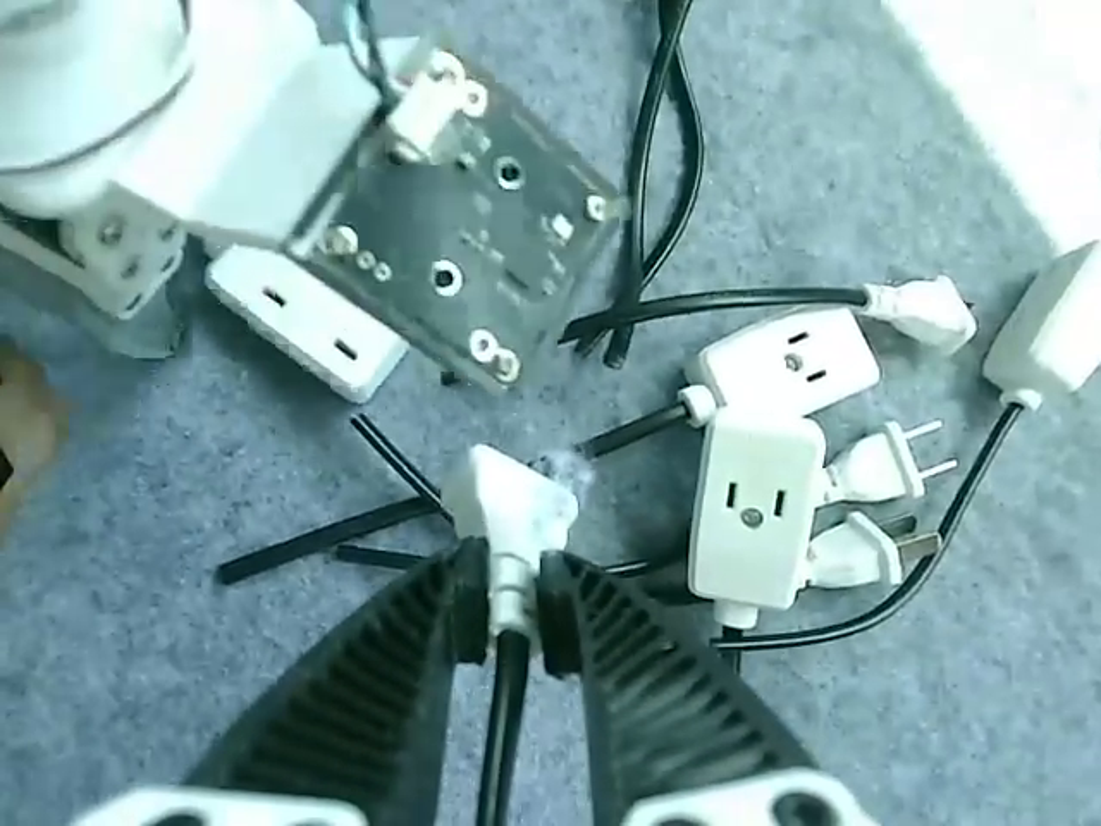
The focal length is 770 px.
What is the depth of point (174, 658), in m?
0.197
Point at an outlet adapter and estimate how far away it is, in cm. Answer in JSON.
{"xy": [307, 319], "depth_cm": 19.8}
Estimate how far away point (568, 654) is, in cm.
11.4
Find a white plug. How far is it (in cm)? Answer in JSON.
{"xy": [759, 494], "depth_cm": 20.0}
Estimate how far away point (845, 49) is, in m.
0.272
